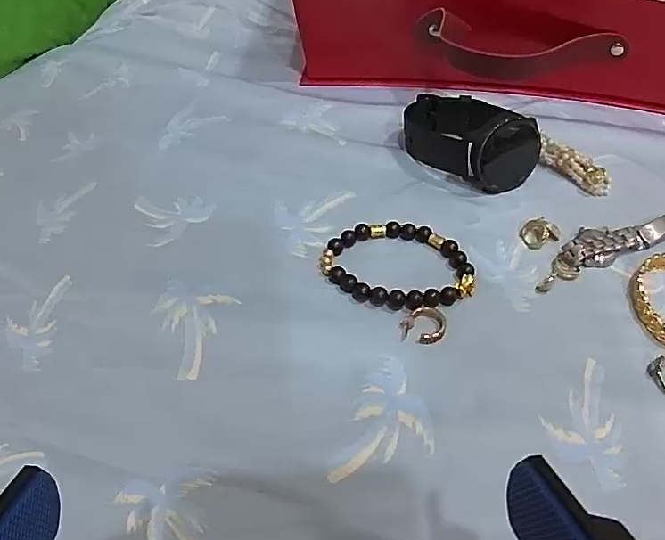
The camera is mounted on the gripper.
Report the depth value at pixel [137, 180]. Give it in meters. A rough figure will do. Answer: 0.33 m
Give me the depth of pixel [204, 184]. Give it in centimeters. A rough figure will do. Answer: 32 cm
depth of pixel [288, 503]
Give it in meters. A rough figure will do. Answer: 0.19 m
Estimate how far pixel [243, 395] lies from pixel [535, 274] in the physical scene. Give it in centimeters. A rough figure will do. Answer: 15 cm
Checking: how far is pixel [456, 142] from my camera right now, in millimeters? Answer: 284 mm
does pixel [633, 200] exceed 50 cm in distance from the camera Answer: no
